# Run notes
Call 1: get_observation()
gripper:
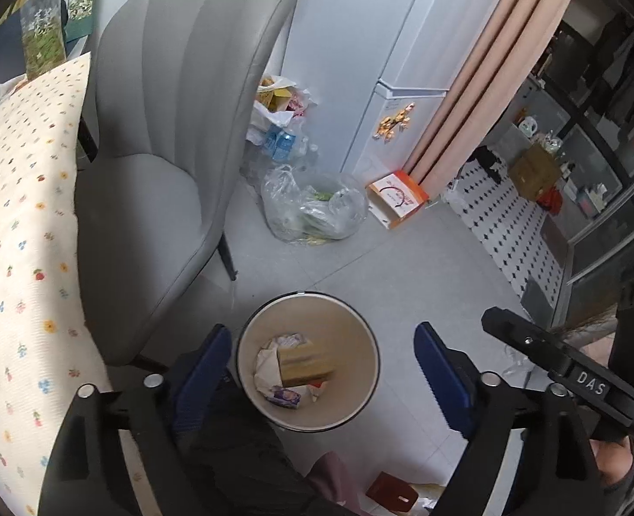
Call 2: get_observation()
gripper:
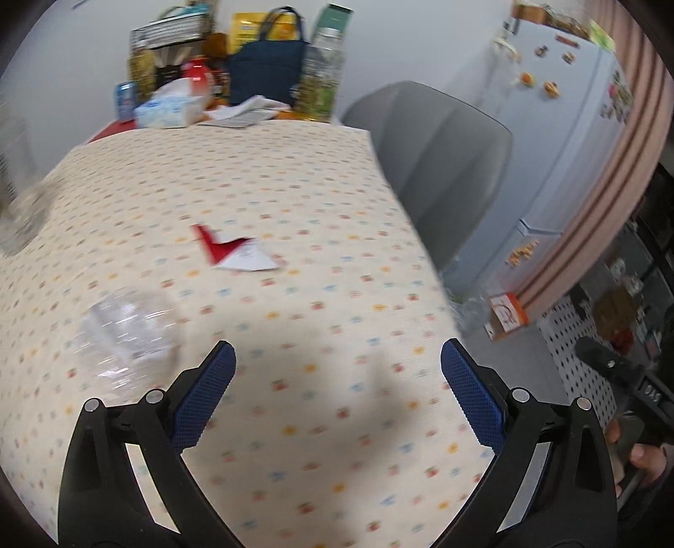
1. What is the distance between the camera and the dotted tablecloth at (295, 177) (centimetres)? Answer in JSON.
{"value_cm": 33.3}
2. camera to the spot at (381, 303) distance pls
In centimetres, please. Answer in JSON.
{"value_cm": 22.5}
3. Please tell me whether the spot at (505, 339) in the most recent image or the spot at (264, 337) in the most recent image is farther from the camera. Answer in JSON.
{"value": "spot at (505, 339) in the most recent image"}
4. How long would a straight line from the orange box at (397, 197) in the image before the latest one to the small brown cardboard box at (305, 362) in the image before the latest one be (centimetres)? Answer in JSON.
{"value_cm": 81.9}
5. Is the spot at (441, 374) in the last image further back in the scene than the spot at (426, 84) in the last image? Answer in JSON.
{"value": false}
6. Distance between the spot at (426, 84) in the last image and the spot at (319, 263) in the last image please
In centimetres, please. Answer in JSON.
{"value_cm": 104.5}
